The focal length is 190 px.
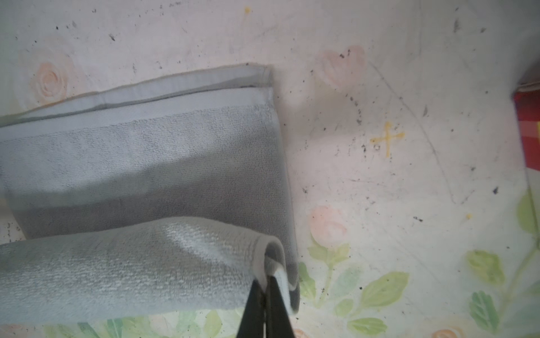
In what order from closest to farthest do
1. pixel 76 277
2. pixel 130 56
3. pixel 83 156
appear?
1. pixel 76 277
2. pixel 130 56
3. pixel 83 156

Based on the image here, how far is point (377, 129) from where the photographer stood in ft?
0.52

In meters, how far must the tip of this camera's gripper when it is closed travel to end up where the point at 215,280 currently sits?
0.03

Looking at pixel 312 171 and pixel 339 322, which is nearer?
pixel 312 171

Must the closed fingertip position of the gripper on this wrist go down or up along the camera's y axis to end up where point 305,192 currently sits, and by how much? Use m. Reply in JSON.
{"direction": "up", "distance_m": 0.037}

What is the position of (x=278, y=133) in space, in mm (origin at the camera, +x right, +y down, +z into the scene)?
(11, -37, 168)

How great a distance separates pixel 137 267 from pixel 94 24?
0.668 ft

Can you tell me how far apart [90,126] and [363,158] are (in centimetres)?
26.8

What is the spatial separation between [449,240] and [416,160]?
77 mm

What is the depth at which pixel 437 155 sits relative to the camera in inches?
6.10

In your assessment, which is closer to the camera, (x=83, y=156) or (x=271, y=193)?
(x=271, y=193)

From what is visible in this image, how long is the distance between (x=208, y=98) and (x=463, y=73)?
0.20 metres

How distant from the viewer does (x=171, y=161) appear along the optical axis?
188 millimetres

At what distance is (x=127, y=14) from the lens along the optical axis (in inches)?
6.49

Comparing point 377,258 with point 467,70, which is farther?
point 377,258

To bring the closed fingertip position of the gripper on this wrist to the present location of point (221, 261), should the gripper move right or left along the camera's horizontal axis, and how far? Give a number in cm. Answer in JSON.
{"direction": "left", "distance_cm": 2.3}

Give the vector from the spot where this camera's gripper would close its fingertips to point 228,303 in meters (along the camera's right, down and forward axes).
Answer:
(-0.019, 0.014, 0.010)

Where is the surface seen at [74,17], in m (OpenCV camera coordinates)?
(-0.173, -0.138, 0.172)

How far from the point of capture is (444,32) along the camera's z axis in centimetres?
13.6

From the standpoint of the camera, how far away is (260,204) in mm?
181

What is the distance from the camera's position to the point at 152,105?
0.587 feet

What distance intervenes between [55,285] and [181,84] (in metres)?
0.17

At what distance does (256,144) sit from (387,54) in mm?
121

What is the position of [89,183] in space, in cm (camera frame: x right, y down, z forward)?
(-19.5, 0.5, 20.9)

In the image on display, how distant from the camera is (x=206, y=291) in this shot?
10.7 cm

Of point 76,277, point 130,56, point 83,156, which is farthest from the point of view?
point 83,156

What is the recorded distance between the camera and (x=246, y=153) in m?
0.17
